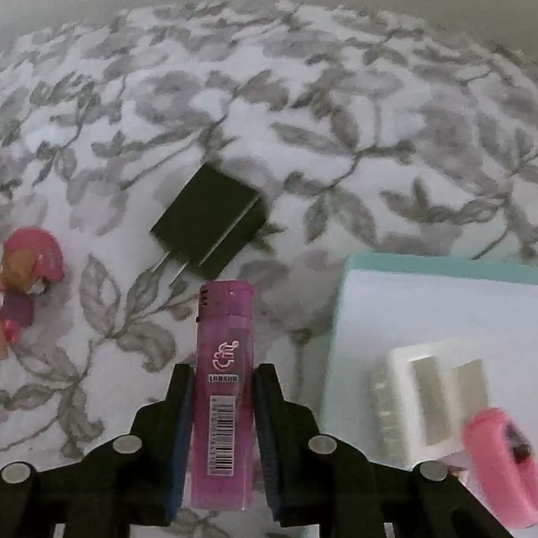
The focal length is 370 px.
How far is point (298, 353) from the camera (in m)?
0.170
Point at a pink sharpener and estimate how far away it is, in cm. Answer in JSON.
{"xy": [505, 466], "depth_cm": 9.2}
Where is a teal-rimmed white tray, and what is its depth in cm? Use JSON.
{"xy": [511, 275], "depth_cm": 14.1}
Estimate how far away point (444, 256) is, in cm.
17.6
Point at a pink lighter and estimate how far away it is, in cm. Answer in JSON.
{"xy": [223, 383], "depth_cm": 11.4}
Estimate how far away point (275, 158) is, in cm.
21.8
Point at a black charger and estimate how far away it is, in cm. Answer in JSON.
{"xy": [209, 221], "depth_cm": 17.9}
